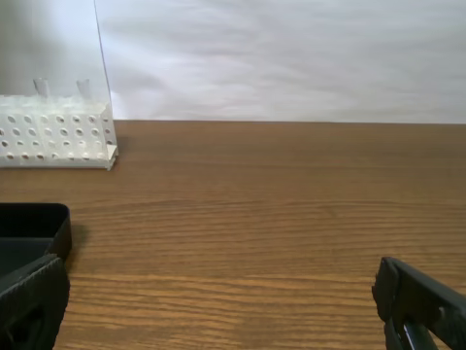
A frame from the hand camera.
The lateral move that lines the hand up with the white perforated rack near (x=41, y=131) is 27.2 cm to the left.
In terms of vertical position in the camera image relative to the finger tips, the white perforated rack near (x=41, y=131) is further up.
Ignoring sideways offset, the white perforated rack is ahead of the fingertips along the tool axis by 31.7 cm.
